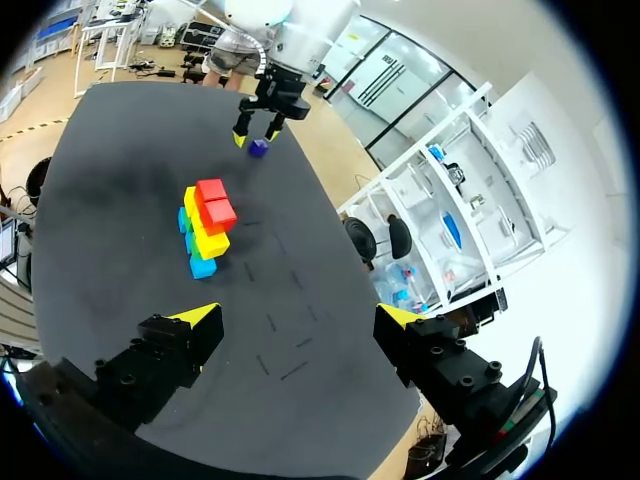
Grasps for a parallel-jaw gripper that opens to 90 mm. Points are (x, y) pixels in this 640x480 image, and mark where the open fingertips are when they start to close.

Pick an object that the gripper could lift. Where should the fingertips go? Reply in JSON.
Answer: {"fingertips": [[182, 193], [234, 233]]}

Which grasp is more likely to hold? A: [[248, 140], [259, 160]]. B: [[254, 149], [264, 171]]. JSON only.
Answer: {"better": "A", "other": "finger_hits_object"}

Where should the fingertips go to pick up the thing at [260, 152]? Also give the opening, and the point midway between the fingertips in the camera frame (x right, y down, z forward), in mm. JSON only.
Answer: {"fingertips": [[246, 144], [267, 156]], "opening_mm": 62, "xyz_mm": [-123, -204, 484]}

